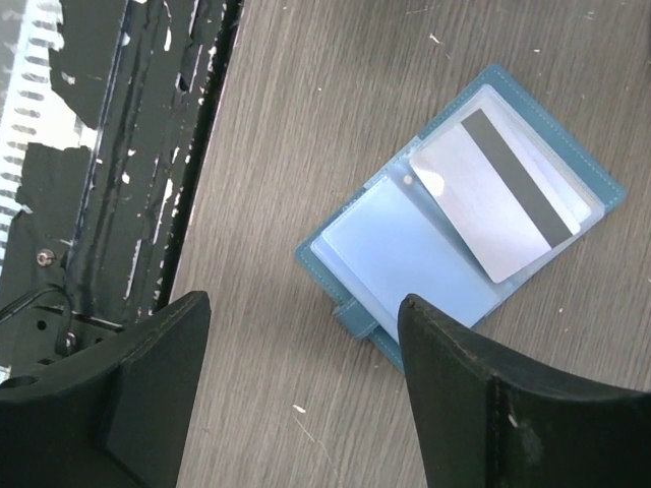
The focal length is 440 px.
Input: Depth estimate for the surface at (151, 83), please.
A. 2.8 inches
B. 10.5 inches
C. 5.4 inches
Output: B.
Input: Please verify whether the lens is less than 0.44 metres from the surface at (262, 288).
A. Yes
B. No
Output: A.
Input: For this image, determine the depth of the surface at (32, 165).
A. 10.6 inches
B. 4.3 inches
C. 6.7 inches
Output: A.
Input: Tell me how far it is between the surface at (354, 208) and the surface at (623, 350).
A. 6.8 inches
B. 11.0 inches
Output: A.
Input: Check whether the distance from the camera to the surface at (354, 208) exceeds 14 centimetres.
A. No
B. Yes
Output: B.
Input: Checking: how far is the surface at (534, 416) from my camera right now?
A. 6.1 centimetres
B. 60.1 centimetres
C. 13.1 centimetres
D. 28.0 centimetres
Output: A.
